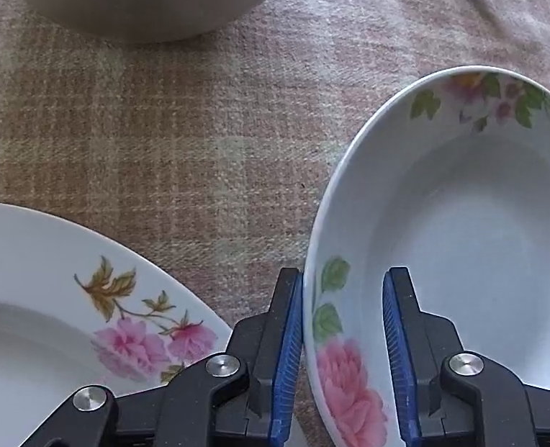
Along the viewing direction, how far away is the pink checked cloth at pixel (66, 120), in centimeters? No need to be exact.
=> 16 cm
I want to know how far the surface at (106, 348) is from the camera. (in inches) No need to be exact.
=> 5 in
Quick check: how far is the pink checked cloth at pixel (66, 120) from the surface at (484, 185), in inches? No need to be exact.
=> 7 in
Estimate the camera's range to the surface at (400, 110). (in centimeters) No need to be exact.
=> 14 cm
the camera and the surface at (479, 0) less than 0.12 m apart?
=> No
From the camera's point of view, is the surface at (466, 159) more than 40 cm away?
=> No
